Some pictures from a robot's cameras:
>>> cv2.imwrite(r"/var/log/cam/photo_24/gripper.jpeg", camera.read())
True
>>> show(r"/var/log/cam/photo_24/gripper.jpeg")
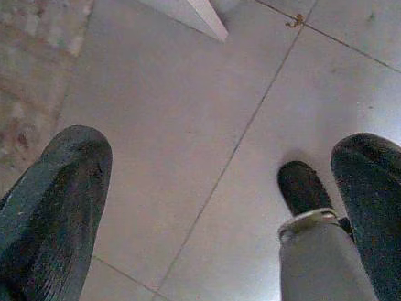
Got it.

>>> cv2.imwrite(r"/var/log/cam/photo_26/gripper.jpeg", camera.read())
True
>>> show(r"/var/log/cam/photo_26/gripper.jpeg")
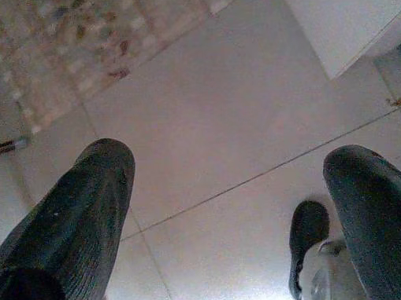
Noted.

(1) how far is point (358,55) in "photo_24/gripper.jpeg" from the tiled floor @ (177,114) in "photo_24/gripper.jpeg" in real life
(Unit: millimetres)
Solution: 325 mm.
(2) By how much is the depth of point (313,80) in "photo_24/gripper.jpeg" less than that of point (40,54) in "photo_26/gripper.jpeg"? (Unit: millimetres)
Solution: 176 mm.
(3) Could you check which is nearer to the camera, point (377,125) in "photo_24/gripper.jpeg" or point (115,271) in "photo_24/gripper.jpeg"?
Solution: Point (377,125) in "photo_24/gripper.jpeg".
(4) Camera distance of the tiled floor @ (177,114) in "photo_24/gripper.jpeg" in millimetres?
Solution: 687 mm.
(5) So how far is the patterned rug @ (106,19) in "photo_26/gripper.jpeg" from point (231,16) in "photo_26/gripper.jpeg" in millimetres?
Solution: 298 mm.
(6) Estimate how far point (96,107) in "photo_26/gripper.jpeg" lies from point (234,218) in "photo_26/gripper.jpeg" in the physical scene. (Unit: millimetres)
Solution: 408 mm.
